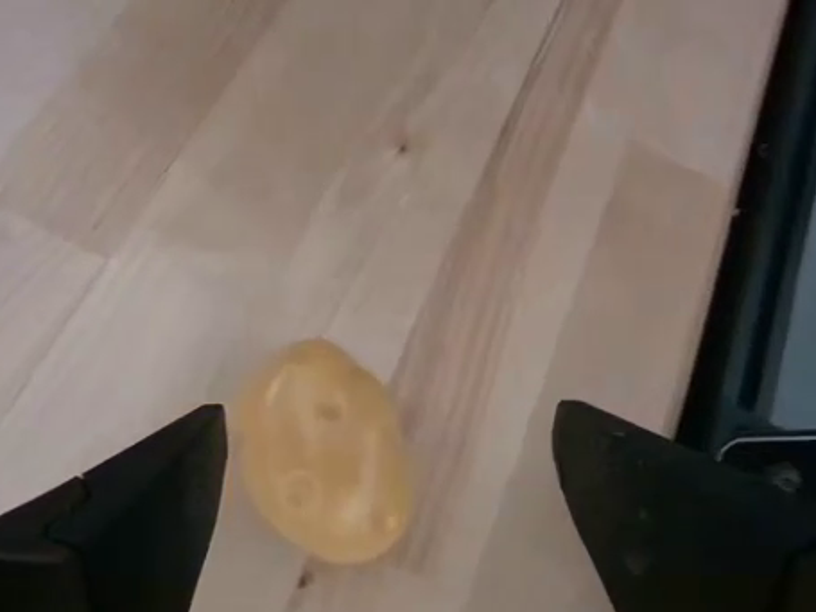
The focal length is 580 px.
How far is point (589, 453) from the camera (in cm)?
8.6
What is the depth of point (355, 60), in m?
0.22
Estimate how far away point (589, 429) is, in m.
0.09
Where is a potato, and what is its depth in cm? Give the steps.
Position in the image: (320, 447)
Edges: (294, 345), (349, 564)
Size in the image = sqrt((349 - 294)^2 + (564 - 345)^2) = 226 px
Actual size ≈ 5.8 cm
Depth = focal length * actual size / size in the image = 580 * 5.8 / 226 = 14.9 cm
